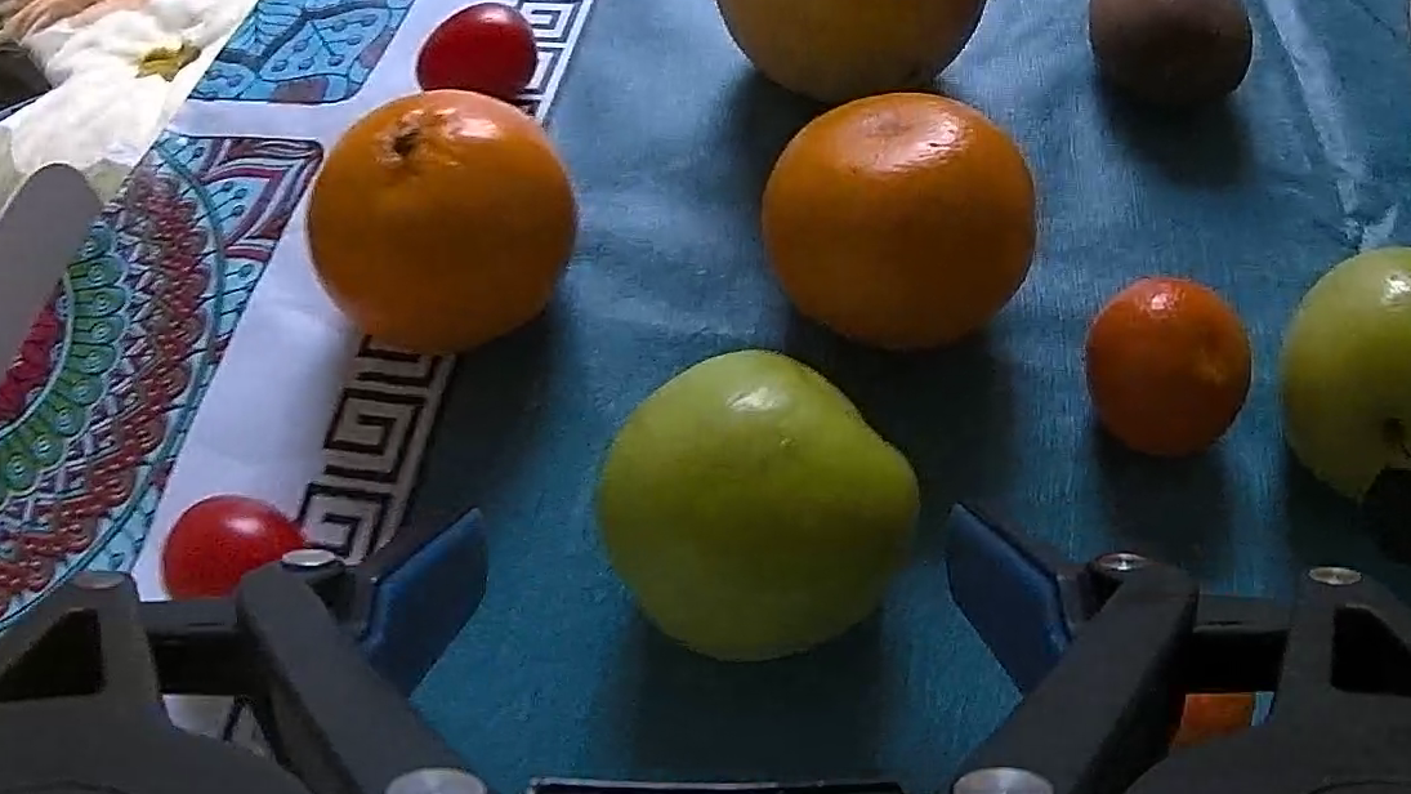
<question>Does the width of the green apple exceed 7 cm? Reply YES or NO.</question>
<answer>NO</answer>
<question>The mandarin is how far from the camera, in cm?</question>
<answer>17.0 cm</answer>
<question>Do you think the teal cloth or the cherry tomato is closer to the camera?</question>
<answer>the cherry tomato</answer>
